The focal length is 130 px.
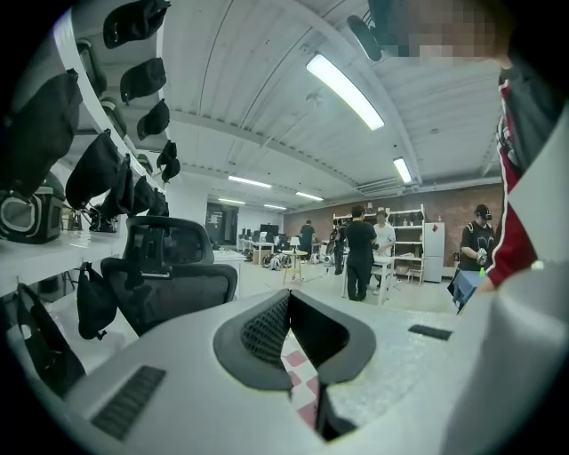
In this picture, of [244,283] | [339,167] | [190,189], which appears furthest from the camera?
[190,189]

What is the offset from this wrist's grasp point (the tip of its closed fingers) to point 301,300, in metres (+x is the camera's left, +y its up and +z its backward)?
(-0.003, 0.000, 0.024)

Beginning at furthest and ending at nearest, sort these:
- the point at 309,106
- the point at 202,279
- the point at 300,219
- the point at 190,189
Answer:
the point at 300,219
the point at 190,189
the point at 309,106
the point at 202,279

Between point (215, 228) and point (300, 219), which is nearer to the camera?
point (215, 228)

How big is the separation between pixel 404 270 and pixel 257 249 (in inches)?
179.37

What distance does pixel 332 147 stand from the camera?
7.761ft

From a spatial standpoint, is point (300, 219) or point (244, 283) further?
point (300, 219)

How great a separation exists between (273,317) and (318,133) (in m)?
2.624

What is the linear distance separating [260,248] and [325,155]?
346.4 cm

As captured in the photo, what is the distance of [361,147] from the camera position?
220.9 centimetres

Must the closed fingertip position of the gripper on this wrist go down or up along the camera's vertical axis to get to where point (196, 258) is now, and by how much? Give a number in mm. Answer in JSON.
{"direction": "down", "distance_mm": 61}

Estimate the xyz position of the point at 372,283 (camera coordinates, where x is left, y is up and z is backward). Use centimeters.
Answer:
(-191.9, -133.2, -257.0)

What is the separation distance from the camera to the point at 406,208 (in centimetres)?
307.9

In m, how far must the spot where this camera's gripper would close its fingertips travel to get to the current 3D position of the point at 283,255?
4.071

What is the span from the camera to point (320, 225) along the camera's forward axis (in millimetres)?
4803

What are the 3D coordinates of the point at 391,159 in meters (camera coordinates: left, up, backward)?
(-2.346, 1.462, -2.367)

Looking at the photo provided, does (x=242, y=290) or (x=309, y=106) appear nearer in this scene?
(x=309, y=106)

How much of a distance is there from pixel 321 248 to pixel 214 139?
469.3 centimetres

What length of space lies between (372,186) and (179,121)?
191.25 inches

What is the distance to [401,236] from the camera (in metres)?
3.057

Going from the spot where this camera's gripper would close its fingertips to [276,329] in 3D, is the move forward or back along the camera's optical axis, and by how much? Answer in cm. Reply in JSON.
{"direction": "back", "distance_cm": 3.1}

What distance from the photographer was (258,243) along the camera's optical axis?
181.70 inches

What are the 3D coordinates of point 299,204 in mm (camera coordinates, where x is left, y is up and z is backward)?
(-471, 747, -4939)

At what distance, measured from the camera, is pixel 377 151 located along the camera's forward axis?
2.230 metres

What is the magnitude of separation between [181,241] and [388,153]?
342.3 centimetres

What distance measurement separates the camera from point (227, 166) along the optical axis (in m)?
3.275

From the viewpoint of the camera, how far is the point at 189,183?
364.4 centimetres
